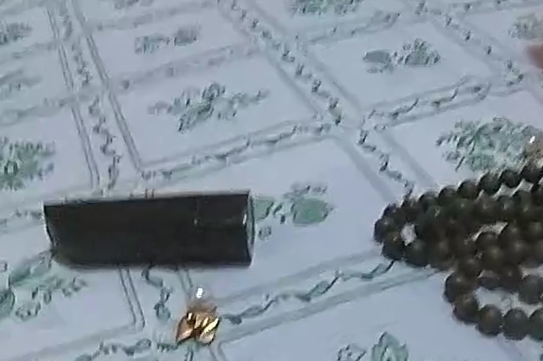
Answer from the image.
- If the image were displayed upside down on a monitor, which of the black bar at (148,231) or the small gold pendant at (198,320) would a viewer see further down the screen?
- The black bar.
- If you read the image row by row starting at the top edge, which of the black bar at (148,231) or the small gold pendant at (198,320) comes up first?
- The black bar.
